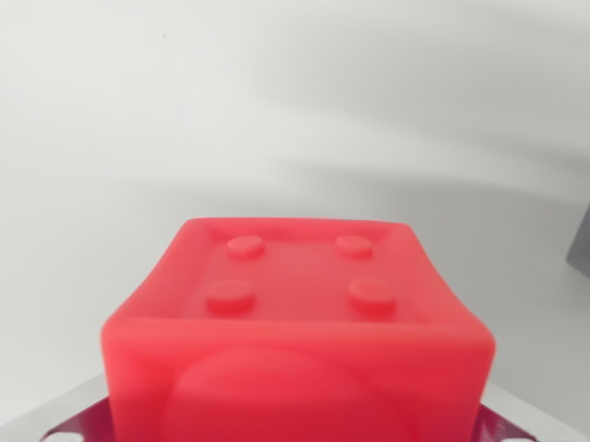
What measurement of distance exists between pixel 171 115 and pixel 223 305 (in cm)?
14.2

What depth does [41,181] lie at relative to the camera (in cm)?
20.3

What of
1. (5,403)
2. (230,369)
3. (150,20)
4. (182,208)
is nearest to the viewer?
(230,369)

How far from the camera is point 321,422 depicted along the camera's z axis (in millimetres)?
73

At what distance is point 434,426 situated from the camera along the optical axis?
0.08 metres

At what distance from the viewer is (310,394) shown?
70mm

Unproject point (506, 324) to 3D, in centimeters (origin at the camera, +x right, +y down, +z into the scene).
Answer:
(9.7, 4.8, 22.2)

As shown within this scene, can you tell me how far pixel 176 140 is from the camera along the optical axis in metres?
0.20

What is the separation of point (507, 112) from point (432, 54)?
0.04 meters

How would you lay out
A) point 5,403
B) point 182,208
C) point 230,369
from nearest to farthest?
point 230,369 < point 182,208 < point 5,403

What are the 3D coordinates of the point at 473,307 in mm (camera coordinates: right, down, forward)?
(80, 40, 220)

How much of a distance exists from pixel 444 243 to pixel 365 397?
0.495ft

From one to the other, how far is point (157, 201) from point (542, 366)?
199 millimetres

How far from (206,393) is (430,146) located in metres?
0.16

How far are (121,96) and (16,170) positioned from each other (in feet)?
0.19

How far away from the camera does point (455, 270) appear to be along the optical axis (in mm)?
215

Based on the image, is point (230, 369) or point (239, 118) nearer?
point (230, 369)

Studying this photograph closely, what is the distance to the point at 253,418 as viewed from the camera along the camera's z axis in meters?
0.07

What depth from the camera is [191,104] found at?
0.19 meters

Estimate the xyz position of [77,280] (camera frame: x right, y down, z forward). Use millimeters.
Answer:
(-103, 27, 216)

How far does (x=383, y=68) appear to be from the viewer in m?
0.19

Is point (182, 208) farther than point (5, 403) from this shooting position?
No

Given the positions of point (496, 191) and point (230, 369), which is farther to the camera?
point (496, 191)
